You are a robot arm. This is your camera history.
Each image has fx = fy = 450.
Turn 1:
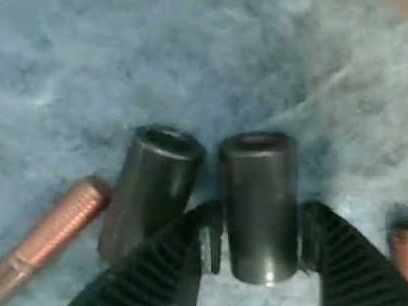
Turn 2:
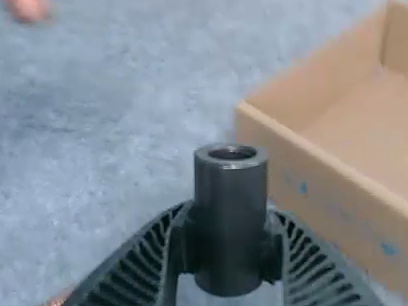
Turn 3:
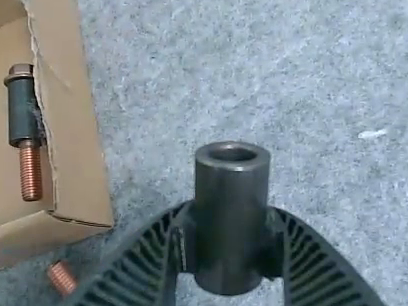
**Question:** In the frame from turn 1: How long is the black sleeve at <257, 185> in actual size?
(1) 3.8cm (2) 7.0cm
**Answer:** 1

